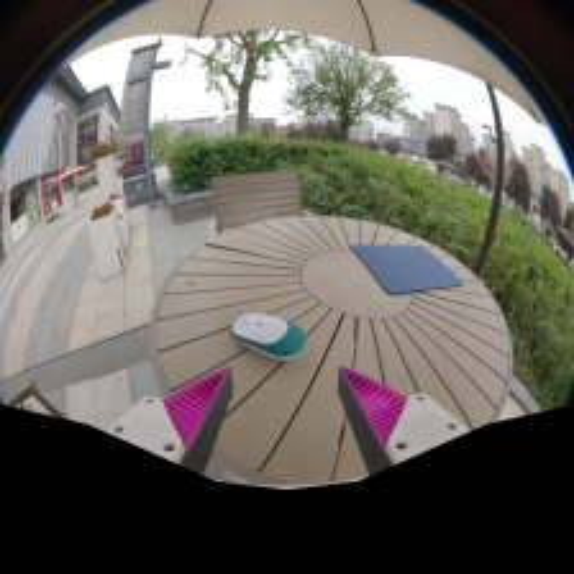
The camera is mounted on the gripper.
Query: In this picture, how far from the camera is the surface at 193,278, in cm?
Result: 43 centimeters
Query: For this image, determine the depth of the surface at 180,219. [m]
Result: 2.79 meters
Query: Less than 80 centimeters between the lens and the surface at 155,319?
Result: yes
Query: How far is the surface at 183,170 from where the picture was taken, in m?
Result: 2.64 meters
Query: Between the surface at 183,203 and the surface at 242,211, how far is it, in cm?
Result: 217 centimeters
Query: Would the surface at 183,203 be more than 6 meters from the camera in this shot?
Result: no
